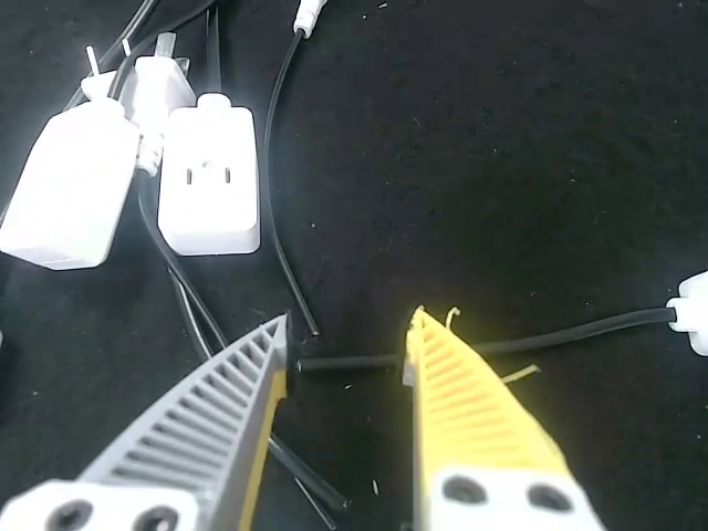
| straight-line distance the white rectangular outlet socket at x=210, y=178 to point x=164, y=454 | 10.0 cm |
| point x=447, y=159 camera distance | 20.3 cm |
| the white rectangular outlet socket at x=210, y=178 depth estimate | 16.3 cm |
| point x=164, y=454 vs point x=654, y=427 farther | point x=654, y=427 |
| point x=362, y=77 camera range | 21.7 cm |
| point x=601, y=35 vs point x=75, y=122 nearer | point x=75, y=122 |
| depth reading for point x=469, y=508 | 7.4 cm |
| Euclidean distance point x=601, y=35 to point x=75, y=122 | 22.9 cm |
